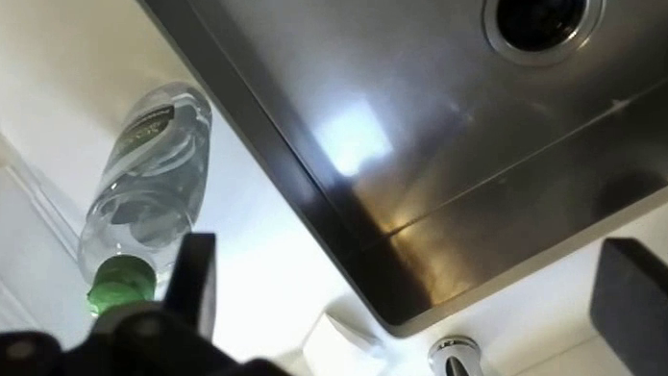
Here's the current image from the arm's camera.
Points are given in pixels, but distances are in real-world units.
The segment joining pixel column 123, row 139 and pixel column 437, row 274 has a length of 375mm.
The direct distance between pixel column 311, row 199 and pixel column 233, row 269 works out to 117mm.
The picture puts pixel column 311, row 199 at a depth of 672mm.
From the lens, pixel column 123, row 139 is about 451mm away.
The range from the camera to pixel column 233, row 269 is 593mm.
Going straight from pixel column 32, row 326 to pixel column 487, row 153 covers 495mm.
Weighing pixel column 487, row 153 against pixel column 32, row 326 for camera distance, the nearer is pixel column 32, row 326.
